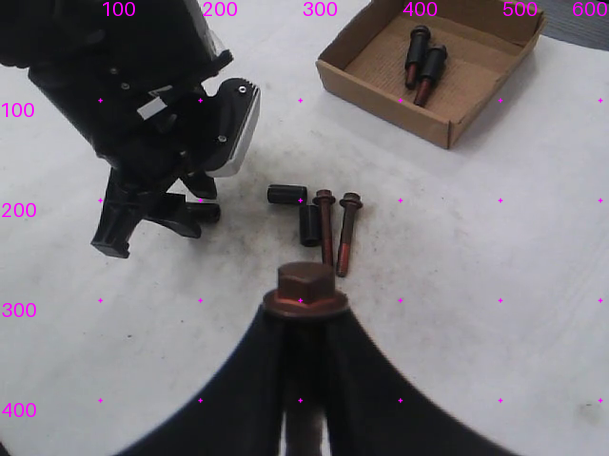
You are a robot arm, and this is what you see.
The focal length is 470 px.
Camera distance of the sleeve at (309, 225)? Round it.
~0.40 meters

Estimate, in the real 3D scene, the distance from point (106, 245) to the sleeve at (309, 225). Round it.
~0.16 meters

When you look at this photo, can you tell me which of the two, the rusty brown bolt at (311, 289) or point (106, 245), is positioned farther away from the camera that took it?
point (106, 245)

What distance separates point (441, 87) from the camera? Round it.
~0.46 meters

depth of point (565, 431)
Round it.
~0.31 meters

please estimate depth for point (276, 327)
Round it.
~0.10 meters

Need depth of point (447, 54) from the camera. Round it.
~0.47 meters

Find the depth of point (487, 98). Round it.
~0.42 meters

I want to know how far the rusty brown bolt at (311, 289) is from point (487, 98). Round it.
~0.38 meters

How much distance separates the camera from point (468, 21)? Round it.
~0.49 meters

